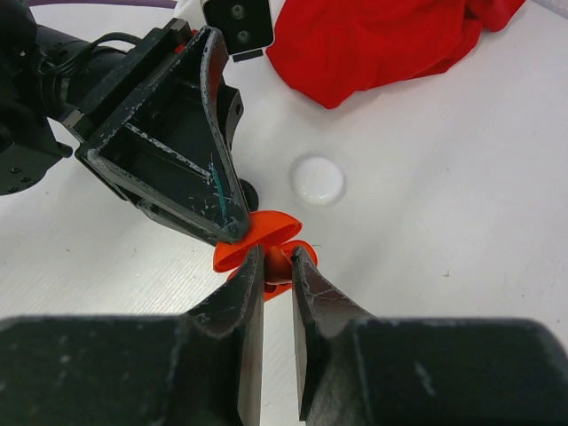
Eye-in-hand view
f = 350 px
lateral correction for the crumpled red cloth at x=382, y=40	right
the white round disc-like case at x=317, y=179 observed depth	0.340 m
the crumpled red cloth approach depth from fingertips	0.257 m
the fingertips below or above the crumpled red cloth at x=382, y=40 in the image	below
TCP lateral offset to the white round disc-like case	right: 0.035 m
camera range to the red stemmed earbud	0.142 m
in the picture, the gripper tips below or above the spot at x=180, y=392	above
